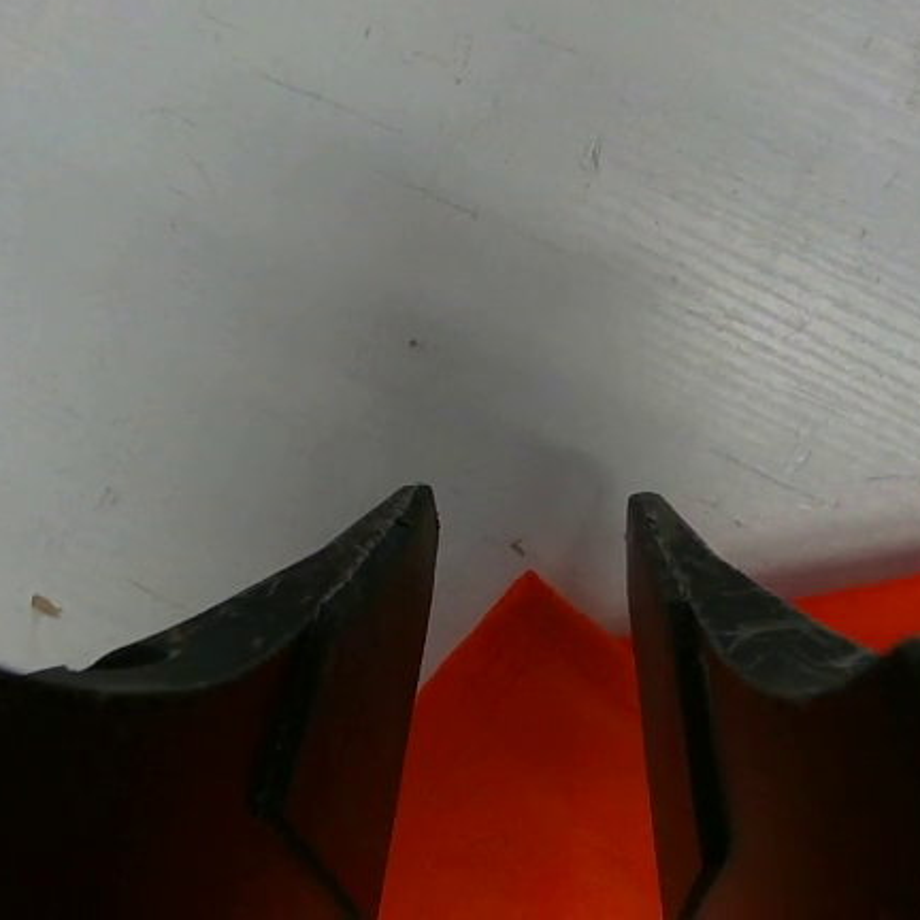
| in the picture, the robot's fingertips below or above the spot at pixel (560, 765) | above |
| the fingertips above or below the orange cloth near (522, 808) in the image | above |
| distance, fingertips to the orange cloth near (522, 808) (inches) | 2.8 |
